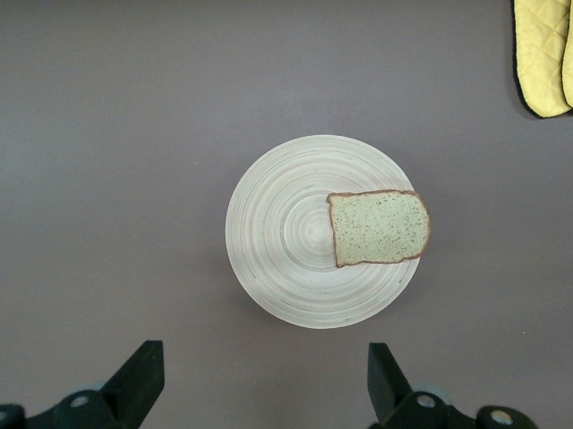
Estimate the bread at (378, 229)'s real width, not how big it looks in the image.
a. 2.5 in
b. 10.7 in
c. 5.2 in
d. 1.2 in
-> c.
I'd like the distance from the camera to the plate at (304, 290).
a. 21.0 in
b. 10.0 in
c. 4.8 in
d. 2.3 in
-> a.
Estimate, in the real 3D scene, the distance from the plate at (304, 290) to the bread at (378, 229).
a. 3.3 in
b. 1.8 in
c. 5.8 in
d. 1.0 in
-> c.
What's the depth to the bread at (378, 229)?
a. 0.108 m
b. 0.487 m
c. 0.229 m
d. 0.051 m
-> b.
